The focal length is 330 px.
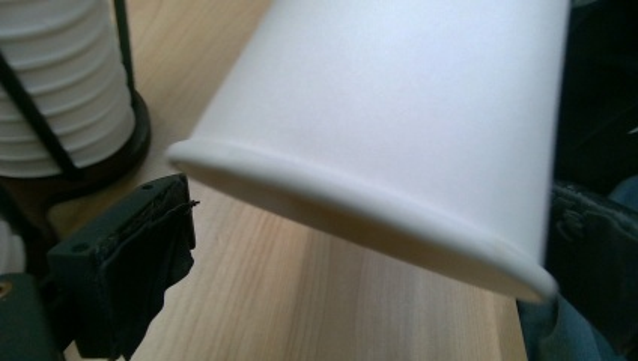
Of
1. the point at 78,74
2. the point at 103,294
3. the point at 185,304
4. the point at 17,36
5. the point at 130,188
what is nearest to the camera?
the point at 103,294

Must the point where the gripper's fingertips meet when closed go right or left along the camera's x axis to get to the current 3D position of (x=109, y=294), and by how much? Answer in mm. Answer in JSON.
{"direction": "left", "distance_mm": 50}

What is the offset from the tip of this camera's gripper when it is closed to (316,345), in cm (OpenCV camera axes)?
(-1.1, 8.8, 6.6)

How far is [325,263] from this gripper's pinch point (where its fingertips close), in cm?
10.8

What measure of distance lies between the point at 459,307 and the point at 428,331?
0.032 meters

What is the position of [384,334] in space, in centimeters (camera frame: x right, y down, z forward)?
(3.8, 9.1, 19.1)

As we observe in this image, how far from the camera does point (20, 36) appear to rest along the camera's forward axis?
12.2 cm

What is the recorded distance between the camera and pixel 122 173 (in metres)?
0.199

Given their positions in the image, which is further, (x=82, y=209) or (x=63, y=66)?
(x=82, y=209)

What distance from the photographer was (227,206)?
210mm

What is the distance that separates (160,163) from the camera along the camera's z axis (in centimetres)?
21.5

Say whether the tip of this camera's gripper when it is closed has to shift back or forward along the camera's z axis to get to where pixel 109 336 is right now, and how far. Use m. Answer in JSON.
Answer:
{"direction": "back", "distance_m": 0.049}

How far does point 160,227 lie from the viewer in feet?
0.249

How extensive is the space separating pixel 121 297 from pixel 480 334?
21.7 cm

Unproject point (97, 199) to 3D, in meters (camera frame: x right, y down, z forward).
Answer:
(-0.129, 0.011, 0.189)

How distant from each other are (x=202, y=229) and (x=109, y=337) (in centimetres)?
13.8

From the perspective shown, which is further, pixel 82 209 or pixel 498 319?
pixel 498 319

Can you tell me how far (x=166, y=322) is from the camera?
164 mm

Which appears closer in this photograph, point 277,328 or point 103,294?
point 103,294

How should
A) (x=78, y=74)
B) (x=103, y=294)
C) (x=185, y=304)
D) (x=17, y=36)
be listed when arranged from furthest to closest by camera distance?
1. (x=185, y=304)
2. (x=78, y=74)
3. (x=17, y=36)
4. (x=103, y=294)

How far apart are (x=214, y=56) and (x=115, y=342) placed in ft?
0.901

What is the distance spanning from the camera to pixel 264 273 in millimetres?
192

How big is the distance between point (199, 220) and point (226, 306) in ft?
0.180

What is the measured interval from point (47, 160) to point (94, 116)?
33 millimetres

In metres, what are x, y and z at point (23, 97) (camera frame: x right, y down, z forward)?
(-0.121, -0.034, 0.133)

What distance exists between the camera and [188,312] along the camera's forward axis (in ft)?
0.556

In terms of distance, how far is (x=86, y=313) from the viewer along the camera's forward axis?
0.061 m
